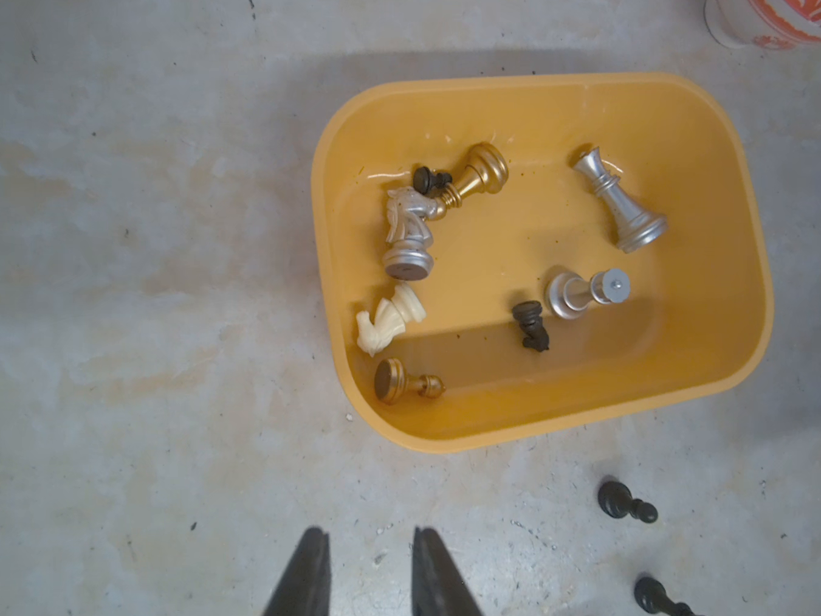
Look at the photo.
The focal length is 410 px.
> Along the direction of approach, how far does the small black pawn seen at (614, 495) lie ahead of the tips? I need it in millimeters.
114 mm
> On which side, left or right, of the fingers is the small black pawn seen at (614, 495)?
right
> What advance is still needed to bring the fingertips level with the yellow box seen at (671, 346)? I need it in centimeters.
16 cm
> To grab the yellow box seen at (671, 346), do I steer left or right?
right
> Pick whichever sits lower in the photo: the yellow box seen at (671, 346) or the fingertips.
the fingertips
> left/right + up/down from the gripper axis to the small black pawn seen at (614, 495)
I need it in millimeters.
right by 160 mm / down by 124 mm
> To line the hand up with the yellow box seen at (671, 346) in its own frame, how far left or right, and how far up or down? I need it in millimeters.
right by 198 mm / down by 49 mm
